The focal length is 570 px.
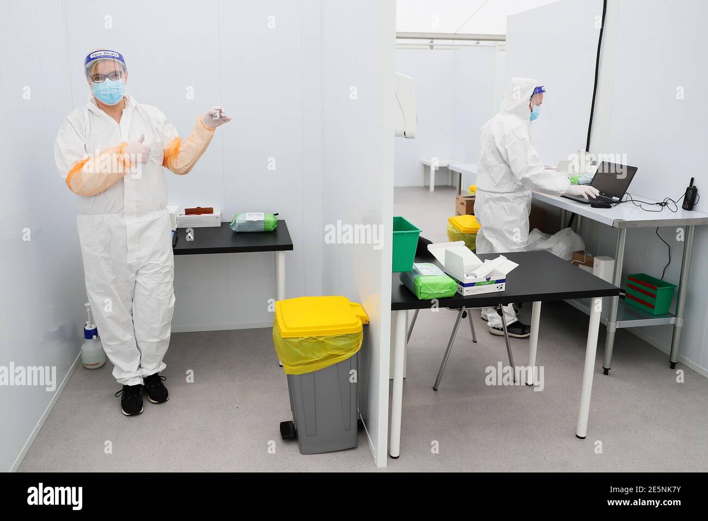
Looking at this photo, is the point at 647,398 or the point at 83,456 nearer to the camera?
the point at 83,456

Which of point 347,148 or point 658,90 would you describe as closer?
point 347,148

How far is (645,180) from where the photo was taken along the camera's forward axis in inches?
135

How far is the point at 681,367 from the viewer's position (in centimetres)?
317

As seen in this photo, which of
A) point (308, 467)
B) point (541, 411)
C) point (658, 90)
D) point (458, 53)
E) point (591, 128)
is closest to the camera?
point (308, 467)

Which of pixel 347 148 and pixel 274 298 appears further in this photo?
pixel 274 298

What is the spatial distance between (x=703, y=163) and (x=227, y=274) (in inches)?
108

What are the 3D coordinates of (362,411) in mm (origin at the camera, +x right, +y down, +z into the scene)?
(40, 672, 2547)

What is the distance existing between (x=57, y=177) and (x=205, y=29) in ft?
3.71

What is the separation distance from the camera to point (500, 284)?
2264 millimetres

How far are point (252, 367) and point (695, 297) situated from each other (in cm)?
244

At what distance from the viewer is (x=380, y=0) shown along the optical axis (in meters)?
1.92

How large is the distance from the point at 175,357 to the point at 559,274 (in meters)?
2.12

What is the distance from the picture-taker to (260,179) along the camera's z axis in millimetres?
3428

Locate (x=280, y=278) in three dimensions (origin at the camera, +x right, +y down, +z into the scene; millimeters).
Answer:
(-401, 96, 3100)

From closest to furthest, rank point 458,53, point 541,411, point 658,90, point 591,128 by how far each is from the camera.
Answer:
point 541,411 → point 658,90 → point 591,128 → point 458,53

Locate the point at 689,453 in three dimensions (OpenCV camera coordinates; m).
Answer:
(1.40, 0.80, 2.38)

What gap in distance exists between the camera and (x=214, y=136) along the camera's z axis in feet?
10.8

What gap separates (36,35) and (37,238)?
3.08 feet

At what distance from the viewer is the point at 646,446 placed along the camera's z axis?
2432 millimetres

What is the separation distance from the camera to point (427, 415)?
2.68 m

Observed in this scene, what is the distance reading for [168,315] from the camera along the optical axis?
2750 mm

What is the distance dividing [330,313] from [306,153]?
1.41m
